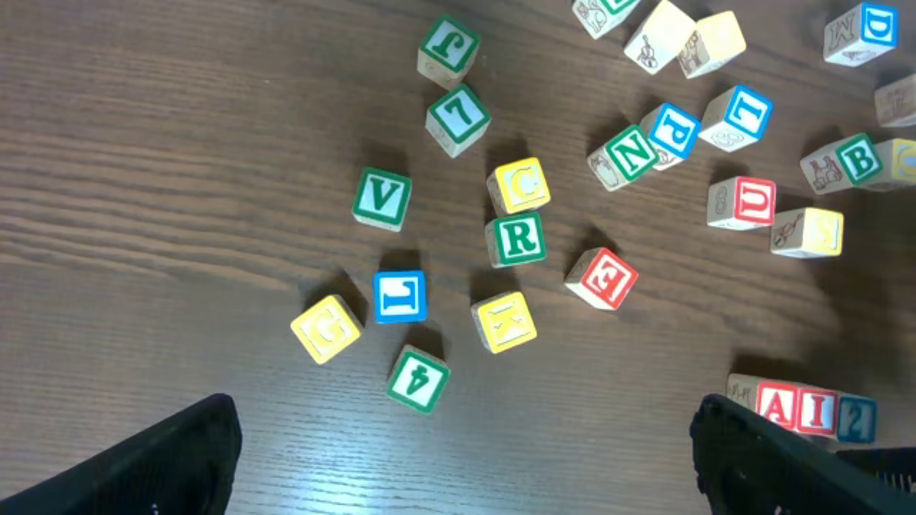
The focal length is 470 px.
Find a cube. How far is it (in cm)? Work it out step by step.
Position in the image: (455, 115)
Endpoints: (441, 100), (474, 141)
Size in pixels = sqrt((474 - 441)^2 + (141 - 100)^2) = 53 px
True size: about 3.2 cm
Distance = focal length * true size / size in pixels = 470 * 3.2 / 53 = 28.4 cm
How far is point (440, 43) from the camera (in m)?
0.291
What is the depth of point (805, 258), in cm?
34.6
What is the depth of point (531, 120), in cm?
32.8
